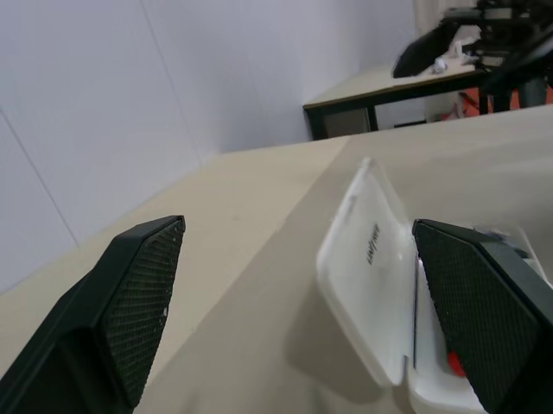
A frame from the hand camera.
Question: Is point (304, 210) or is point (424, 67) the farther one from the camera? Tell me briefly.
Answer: Farther: point (304, 210)

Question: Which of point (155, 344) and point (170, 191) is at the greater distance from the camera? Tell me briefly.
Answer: Point (170, 191) is farther.

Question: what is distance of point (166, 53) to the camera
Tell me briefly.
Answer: 0.757 meters, roughly.

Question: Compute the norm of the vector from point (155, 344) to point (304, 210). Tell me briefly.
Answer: Approximately 0.391 meters.

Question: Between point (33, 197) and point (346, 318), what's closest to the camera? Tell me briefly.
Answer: Point (346, 318).

